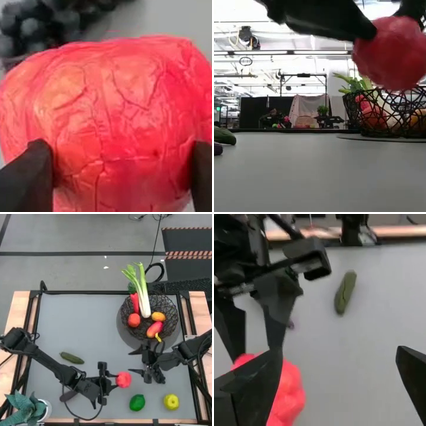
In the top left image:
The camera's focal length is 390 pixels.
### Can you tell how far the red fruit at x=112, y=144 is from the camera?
roughly 9.9 centimetres

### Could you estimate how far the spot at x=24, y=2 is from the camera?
roughly 28.3 centimetres

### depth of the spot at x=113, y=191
roughly 10.0 centimetres

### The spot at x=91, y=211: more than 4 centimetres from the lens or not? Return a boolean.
true

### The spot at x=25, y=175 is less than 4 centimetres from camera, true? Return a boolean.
false

